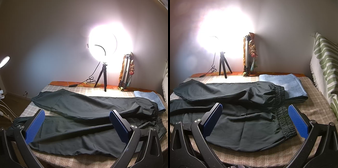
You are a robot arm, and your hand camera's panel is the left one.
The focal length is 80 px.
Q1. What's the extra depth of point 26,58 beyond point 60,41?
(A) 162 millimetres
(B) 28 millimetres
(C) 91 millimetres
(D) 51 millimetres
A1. C

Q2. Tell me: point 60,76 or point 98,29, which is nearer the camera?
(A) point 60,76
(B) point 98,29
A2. B

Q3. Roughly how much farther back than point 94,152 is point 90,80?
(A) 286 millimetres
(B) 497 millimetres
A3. B

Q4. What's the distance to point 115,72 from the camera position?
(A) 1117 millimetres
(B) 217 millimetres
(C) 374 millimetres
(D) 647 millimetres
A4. D

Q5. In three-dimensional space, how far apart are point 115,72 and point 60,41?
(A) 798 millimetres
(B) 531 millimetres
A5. B

